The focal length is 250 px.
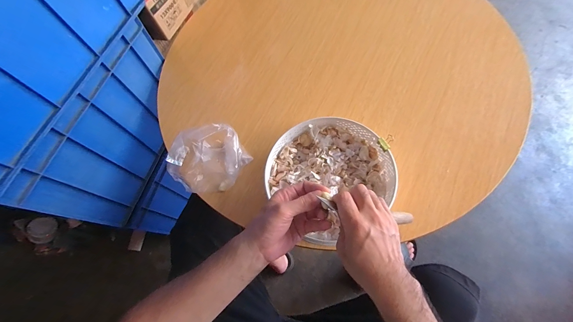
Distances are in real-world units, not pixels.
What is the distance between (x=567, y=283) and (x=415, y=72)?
97.8cm

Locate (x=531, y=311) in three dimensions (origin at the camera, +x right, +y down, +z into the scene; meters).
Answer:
(0.816, 0.502, 0.828)

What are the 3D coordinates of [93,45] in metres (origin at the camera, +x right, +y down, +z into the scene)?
(-0.377, -0.226, 0.485)

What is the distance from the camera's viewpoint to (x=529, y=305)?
2.742 ft

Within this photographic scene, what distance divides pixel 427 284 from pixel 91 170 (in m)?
0.740

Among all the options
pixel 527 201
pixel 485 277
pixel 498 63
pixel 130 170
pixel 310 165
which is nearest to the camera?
pixel 310 165

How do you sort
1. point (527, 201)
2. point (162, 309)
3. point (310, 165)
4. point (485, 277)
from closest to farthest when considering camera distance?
point (162, 309)
point (310, 165)
point (485, 277)
point (527, 201)

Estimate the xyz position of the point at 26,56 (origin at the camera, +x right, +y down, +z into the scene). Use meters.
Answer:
(-0.677, -0.272, 0.648)

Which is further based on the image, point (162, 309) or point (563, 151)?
point (563, 151)

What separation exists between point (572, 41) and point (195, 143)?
1923 mm

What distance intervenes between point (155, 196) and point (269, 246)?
567mm

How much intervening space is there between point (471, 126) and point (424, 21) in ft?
1.041

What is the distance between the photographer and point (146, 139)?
700 mm

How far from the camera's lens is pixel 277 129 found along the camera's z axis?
57.2 centimetres

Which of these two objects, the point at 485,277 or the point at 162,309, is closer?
the point at 162,309

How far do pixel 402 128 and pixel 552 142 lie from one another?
103.3 cm

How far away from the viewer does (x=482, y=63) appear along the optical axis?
1.904 feet

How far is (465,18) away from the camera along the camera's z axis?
630 millimetres

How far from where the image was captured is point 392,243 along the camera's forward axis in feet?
1.013

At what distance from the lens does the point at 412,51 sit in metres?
0.613

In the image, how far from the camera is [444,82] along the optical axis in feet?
1.865

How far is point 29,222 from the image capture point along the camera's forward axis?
905mm
